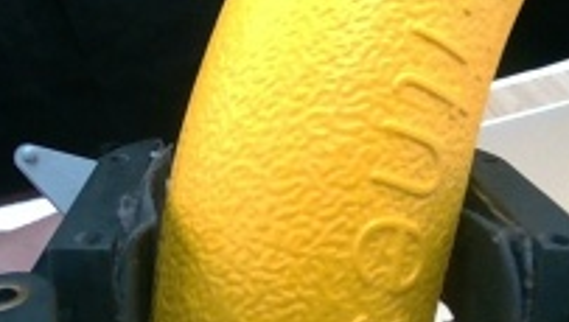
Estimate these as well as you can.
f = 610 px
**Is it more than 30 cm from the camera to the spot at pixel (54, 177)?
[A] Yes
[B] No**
[B]

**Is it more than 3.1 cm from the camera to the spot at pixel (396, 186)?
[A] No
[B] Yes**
[B]

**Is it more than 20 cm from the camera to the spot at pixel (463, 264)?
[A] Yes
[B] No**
[B]

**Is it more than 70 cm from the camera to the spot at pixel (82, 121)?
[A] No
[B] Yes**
[B]

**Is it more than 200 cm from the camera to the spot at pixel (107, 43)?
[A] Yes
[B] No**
[B]

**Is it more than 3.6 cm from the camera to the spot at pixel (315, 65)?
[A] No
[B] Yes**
[B]

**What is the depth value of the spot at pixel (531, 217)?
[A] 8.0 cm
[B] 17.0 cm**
[A]

